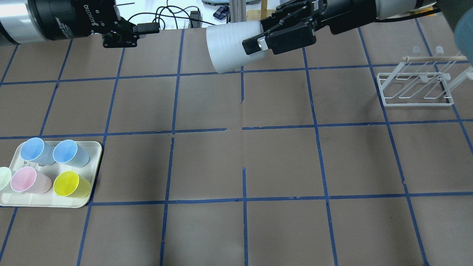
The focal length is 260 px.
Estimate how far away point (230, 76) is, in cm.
97.9
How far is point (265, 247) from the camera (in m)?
0.72
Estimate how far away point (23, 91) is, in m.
1.00
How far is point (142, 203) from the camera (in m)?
0.80
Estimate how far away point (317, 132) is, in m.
0.86
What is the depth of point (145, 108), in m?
0.94
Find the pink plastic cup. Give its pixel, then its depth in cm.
(25, 179), 80.4 cm
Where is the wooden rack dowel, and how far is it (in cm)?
(405, 58), 76.0 cm
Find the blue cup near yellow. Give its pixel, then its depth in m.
(66, 151), 0.838 m
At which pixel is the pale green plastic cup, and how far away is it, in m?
(5, 174), 0.804 m
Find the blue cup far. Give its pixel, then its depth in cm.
(33, 149), 84.3 cm
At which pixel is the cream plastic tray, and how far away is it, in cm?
(46, 174), 84.8 cm
